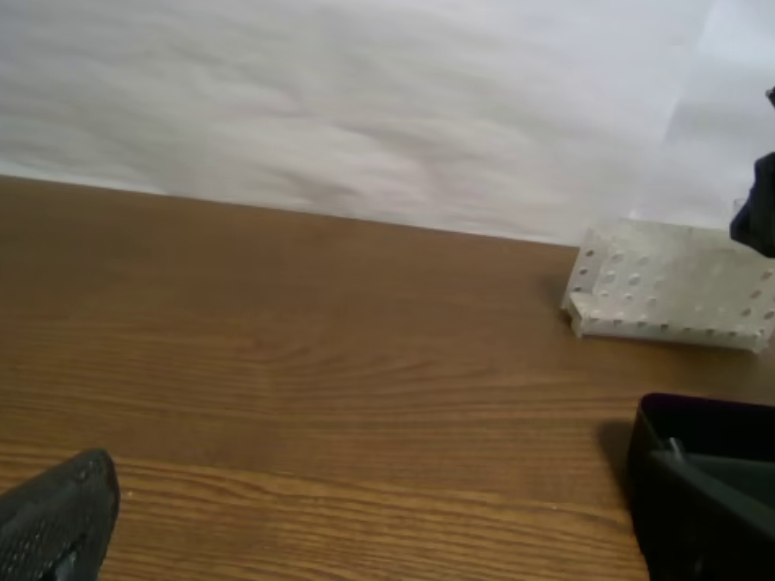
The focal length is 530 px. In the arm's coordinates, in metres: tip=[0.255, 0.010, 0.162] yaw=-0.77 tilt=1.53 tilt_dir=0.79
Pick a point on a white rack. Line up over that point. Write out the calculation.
White rack: pixel (669, 284)
Where the gripper would land: below the image
Offset right in the image ~ 0.251 m
Offset up in the image ~ 0.345 m
Image right, in the arm's axes = (cos(yaw), sin(yaw)) = (cos(-0.77), sin(-0.77)) = (0.718, -0.696)
Image up, in the arm's axes = (-sin(yaw), cos(yaw)) = (0.696, 0.718)
Move = offset right * image right + offset up * image up = 0.251 * (0.718, -0.696) + 0.345 * (0.696, 0.718) = (0.420, 0.073) m
Goal = tip + move = (0.255, 0.010) + (0.420, 0.073) = (0.675, 0.083) m
Distance to move = sqrt(0.420**2 + 0.073**2) = 0.426 m
Lined up before moving (within 0.02 m)? 0.426 >= 0.02, so no
